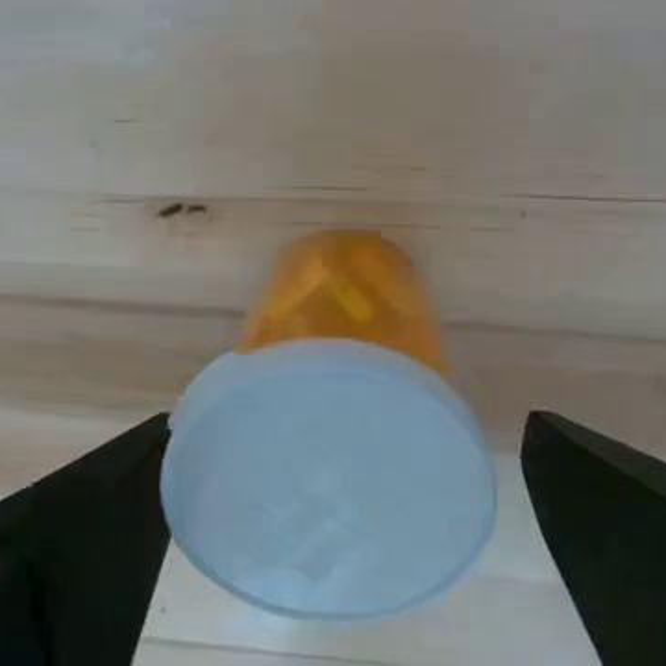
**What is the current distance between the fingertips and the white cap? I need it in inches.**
About 1.3in from the white cap.

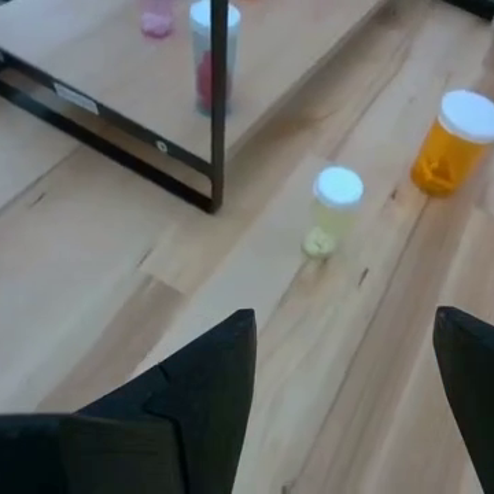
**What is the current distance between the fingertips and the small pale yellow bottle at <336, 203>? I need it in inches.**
About 5.4in from the small pale yellow bottle at <336, 203>.

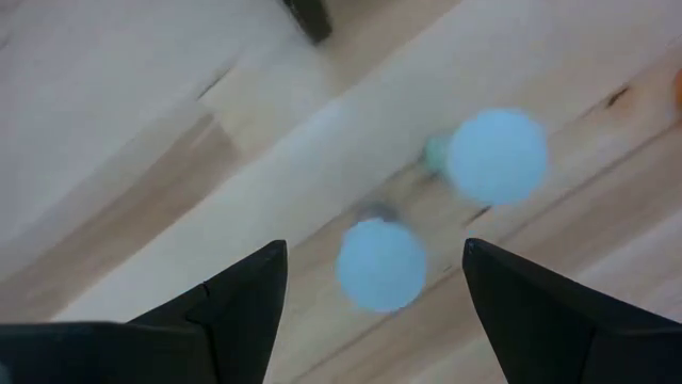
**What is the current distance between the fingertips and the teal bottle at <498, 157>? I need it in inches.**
About 1.8in from the teal bottle at <498, 157>.

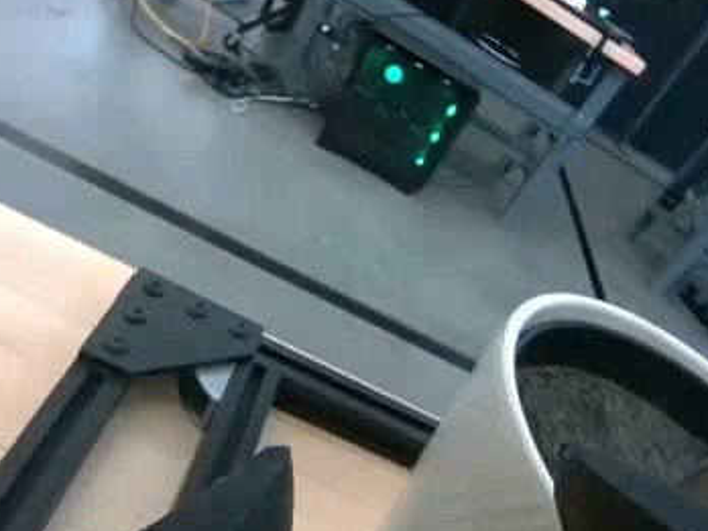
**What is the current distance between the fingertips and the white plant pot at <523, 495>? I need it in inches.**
About 1.4in from the white plant pot at <523, 495>.

